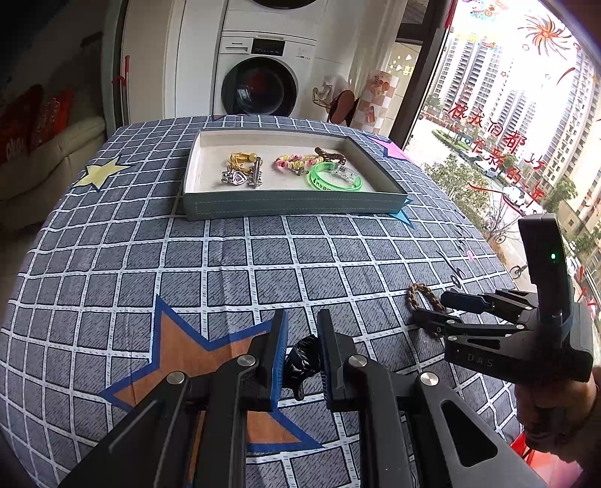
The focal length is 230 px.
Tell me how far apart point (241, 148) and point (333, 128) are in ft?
0.99

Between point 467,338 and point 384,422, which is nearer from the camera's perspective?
point 384,422

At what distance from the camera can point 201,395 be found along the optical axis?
6.4cm

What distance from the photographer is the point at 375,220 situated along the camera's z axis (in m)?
0.30

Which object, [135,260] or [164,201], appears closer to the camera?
[135,260]

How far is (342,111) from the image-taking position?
1.17 metres

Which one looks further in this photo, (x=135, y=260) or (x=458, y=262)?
(x=458, y=262)

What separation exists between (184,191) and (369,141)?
51.3cm

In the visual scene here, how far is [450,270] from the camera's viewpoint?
26.8 centimetres

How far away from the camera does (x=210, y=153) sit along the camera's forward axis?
33.9 cm

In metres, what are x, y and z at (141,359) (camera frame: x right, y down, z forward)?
(-0.121, 0.076, 0.130)

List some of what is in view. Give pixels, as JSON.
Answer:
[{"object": "small black hair tie", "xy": [302, 361]}, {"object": "green bangle", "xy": [334, 176]}, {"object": "pink-and-yellow coil band", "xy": [295, 161]}]

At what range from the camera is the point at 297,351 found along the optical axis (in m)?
0.12

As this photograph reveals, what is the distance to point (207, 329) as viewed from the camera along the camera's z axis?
0.530ft

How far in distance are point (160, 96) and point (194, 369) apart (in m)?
1.29

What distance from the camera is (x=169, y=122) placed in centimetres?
42.5

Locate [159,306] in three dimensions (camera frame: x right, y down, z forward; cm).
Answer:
(-11.9, 4.1, 16.2)

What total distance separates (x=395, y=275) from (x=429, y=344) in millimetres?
84
